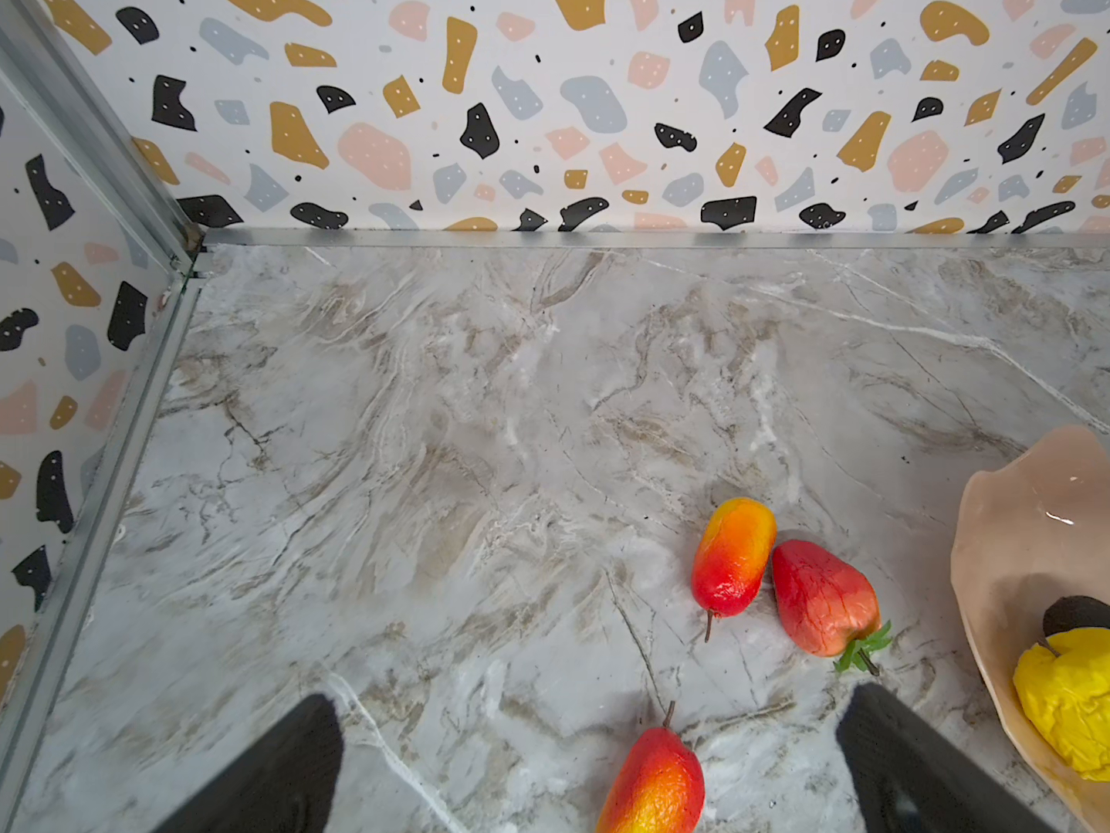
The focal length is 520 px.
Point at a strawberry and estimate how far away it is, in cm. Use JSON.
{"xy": [824, 594], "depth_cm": 31.4}
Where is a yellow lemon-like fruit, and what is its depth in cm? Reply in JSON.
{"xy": [1096, 697], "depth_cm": 27.1}
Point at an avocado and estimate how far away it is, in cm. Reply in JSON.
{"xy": [1075, 610], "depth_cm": 32.7}
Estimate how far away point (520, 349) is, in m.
0.437
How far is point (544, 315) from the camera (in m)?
0.455
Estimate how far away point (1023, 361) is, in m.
0.466
